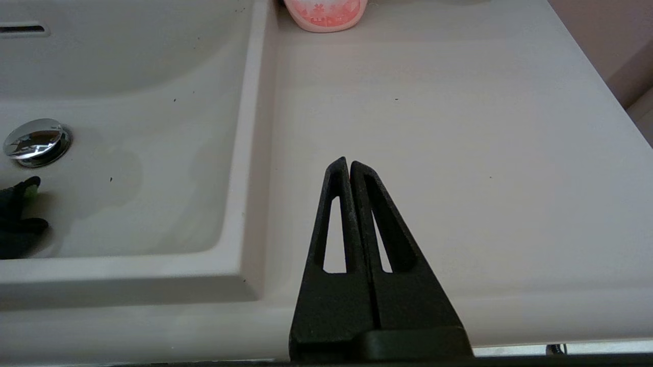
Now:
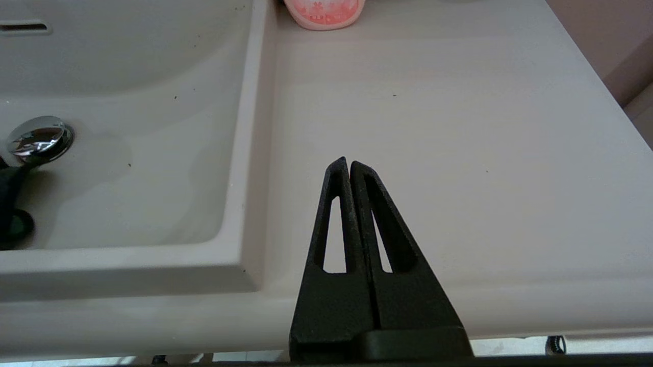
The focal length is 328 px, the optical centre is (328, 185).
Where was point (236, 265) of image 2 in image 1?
[236, 275]
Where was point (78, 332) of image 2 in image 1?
[75, 341]
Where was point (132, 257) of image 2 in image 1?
[130, 266]
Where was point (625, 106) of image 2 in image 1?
[628, 108]
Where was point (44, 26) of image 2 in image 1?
[41, 28]
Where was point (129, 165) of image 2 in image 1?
[128, 169]
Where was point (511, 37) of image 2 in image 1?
[514, 39]
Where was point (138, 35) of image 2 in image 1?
[137, 37]
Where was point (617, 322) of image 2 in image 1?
[623, 332]
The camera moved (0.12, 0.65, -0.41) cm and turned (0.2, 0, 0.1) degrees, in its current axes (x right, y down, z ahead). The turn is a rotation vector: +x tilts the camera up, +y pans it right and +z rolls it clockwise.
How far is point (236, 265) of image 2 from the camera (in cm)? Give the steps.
Match in image 1: (236, 275)
Lens distortion: small
With the camera's turn undone = (236, 275) rotated by (-0.2, 0, -0.1) degrees = (236, 276)
Disparity in y = 276 - 265 = 11 px
Pixels from centre = 276 - 185 = 91 px
Depth = (focal length × move down - pixels from centre × move ahead) / disparity = (328 × 0.65 - 91 × (-0.41)) / 11 = (213.2 - (-37.31)) / 11 = 250.51 / 11 = 22.8 cm
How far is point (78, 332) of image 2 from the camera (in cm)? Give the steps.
Match in image 1: (75, 341)
Lens distortion: small
With the camera's turn undone = (75, 341) rotated by (-0.2, 0, -0.1) degrees = (75, 343)
Disparity in y = 343 - 332 = 11 px
Pixels from centre = 343 - 185 = 158 px
Depth = (focal length × move down - pixels from centre × move ahead) / disparity = (328 × 0.65 - 158 × (-0.41)) / 11 = (213.2 - (-64.78)) / 11 = 277.98 / 11 = 25.3 cm
